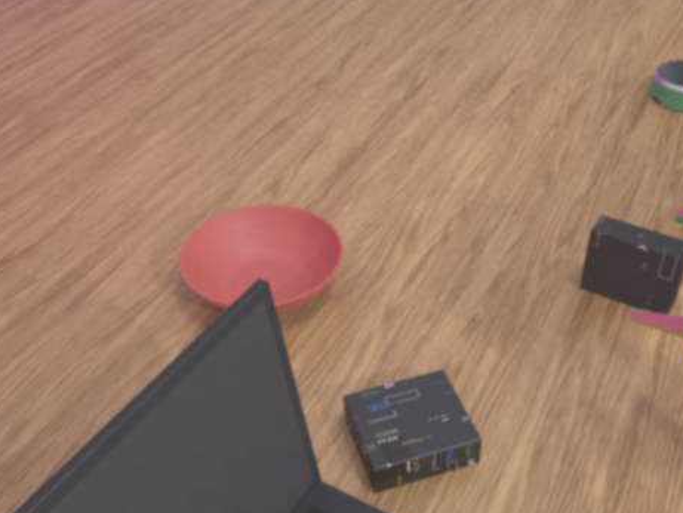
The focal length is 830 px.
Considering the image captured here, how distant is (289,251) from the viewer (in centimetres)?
83.5

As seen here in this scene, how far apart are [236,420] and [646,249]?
0.410 meters

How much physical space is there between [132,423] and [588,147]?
0.716 m

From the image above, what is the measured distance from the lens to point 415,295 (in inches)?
31.07

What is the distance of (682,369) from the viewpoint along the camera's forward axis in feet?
2.300

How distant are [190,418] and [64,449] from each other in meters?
0.242

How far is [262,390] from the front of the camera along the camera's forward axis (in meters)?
0.527

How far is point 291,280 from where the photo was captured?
80.7cm

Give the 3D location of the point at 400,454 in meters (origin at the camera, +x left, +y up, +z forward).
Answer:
(-0.044, -0.147, 0.607)

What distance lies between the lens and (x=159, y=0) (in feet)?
4.495

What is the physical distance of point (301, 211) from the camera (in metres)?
0.832

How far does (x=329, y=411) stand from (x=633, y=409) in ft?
0.823

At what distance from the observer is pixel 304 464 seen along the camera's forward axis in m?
0.589

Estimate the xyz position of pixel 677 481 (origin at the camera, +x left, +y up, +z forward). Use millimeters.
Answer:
(-256, -171, 613)
